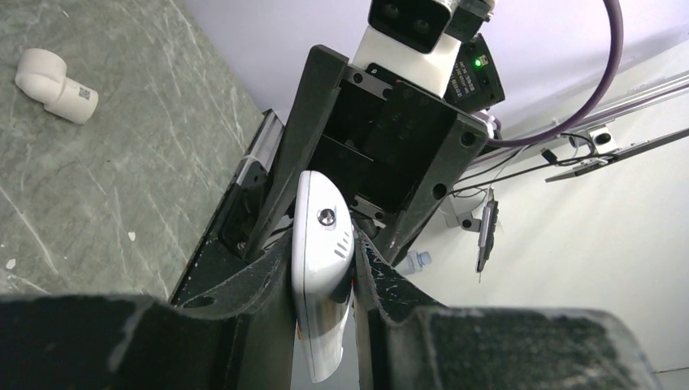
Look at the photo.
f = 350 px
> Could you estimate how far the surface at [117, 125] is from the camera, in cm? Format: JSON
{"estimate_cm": 40.2}
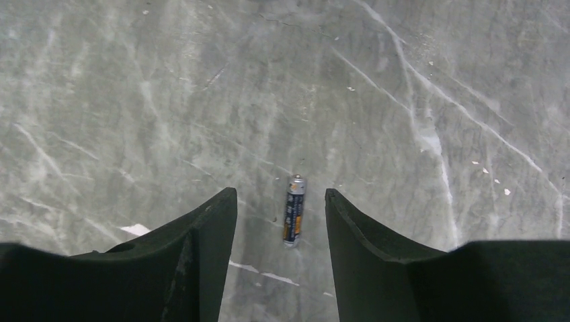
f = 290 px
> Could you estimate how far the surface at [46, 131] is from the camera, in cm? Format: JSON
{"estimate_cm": 16.6}
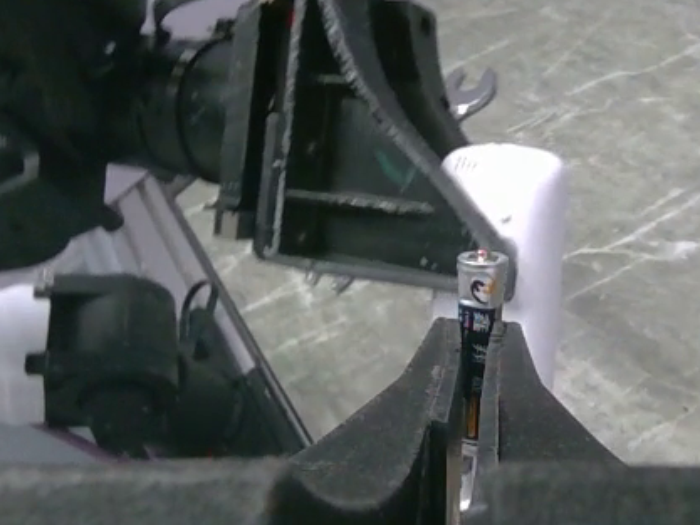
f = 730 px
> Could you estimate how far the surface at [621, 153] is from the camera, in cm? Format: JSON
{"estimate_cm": 49.0}
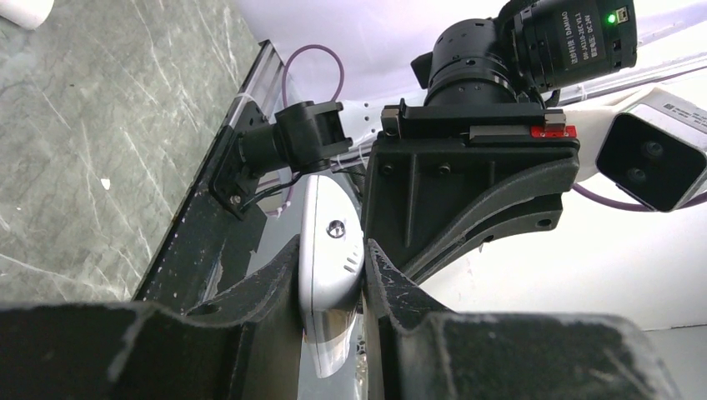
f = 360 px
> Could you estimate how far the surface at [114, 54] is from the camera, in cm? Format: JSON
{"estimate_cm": 34.6}
